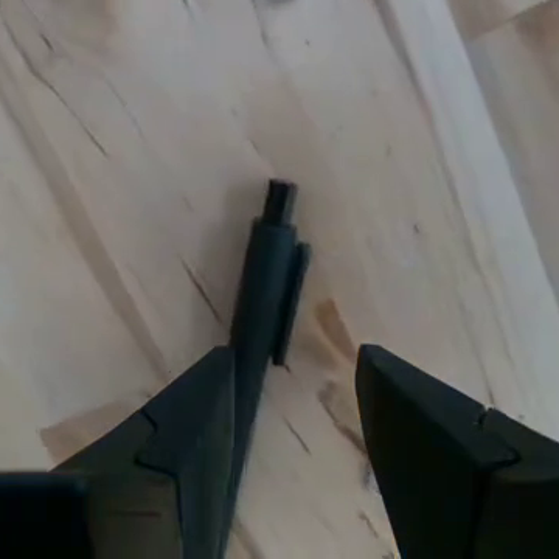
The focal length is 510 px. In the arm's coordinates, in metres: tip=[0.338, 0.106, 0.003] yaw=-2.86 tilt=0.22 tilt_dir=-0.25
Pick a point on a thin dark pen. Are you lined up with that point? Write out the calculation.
Thin dark pen: at (266, 288)
Spot straight below the gripper: (309, 346)
Gap right in the picture: about -0.009 m
Gap up in the picture: about 0.015 m
Picture right, in the arm's axes = (cos(yaw), sin(yaw)) = (cos(-2.86), sin(-2.86)) = (-0.961, -0.278)
Picture up, in the arm's axes = (-sin(yaw), cos(yaw)) = (0.278, -0.961)
Move = gap right * picture right + gap up * picture up = -0.009 * (-0.961, -0.278) + 0.015 * (0.278, -0.961) = (0.013, -0.012) m
Goal = tip + move = (0.338, 0.106) + (0.013, -0.012) = (0.351, 0.094) m
Distance to move = sqrt(0.013^2 + (-0.012)^2) = 0.018 m
Lined up (within 0.02 m)? 0.018 < 0.02, so yes
